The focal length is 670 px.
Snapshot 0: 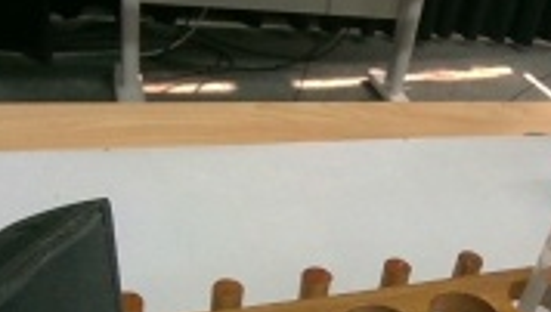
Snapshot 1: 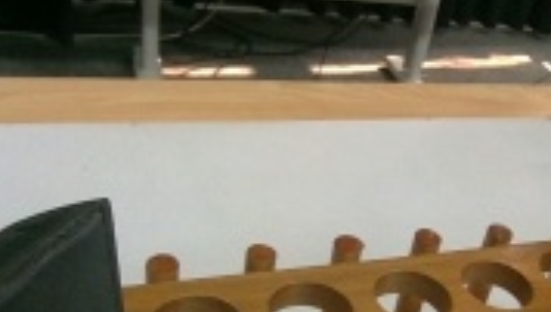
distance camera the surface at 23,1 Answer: 1.71m
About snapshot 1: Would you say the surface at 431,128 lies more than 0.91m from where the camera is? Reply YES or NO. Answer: NO
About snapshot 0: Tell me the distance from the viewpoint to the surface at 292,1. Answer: 1.82m
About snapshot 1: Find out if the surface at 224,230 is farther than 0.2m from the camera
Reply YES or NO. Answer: YES
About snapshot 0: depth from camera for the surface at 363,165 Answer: 0.44m
